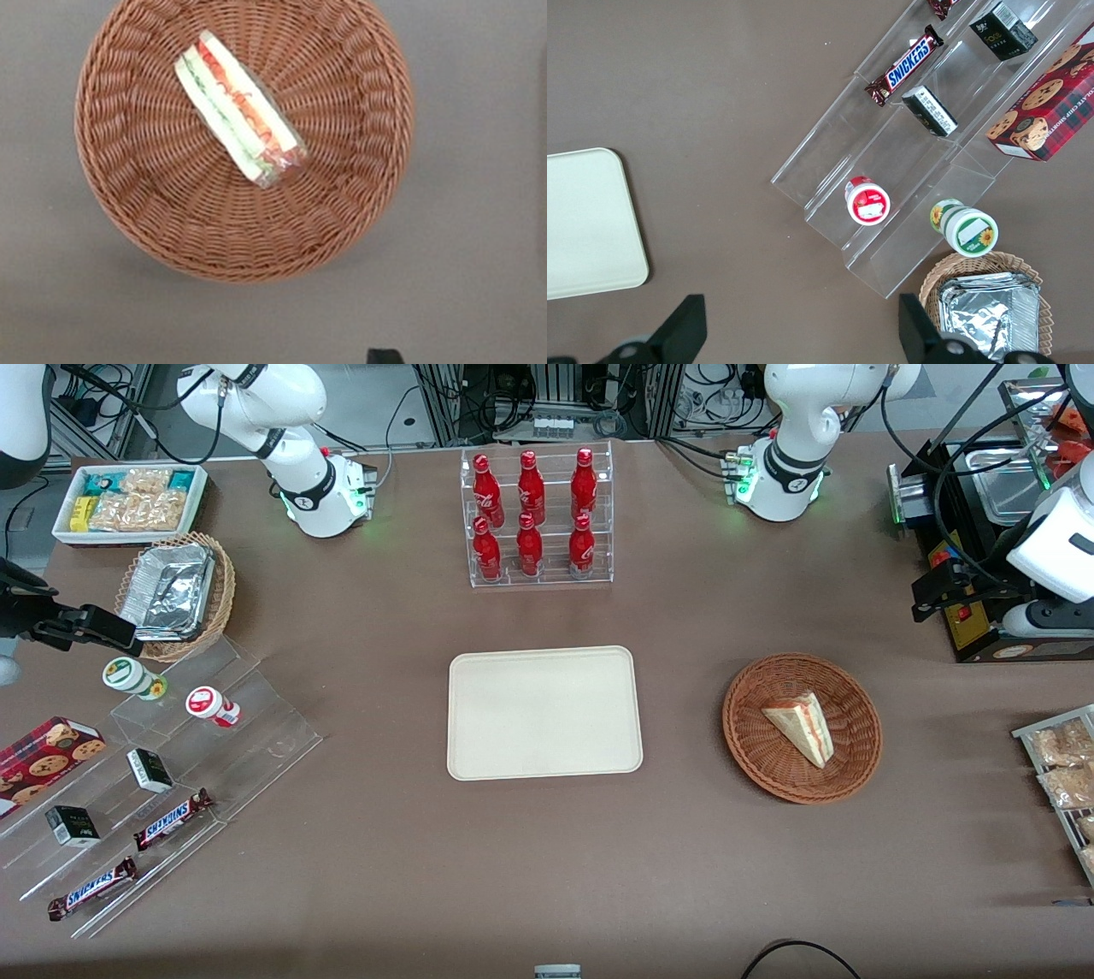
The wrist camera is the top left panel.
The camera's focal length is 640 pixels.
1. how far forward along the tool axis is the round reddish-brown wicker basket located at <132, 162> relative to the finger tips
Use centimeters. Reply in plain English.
The approach depth from the fingertips to the round reddish-brown wicker basket located at <132, 162> is about 44.1 centimeters.
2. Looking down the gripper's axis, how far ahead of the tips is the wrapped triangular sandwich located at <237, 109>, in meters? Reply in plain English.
Along where the gripper points, the separation between its tips and the wrapped triangular sandwich located at <237, 109> is 0.353 meters.
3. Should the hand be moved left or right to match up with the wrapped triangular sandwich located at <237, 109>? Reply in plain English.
To bring the tool in line with the wrapped triangular sandwich located at <237, 109>, nudge it right.
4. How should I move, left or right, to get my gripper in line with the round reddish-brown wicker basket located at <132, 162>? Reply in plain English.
Compared with the jaws, the round reddish-brown wicker basket located at <132, 162> is off to the left.
